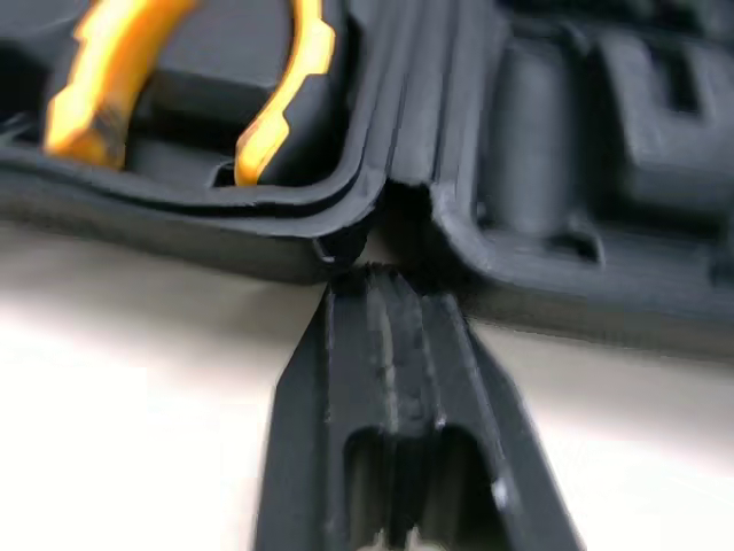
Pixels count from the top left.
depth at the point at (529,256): 2.9 in
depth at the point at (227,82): 3.7 in
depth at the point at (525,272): 2.8 in
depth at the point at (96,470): 3.4 in
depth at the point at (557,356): 3.5 in
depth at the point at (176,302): 3.8 in
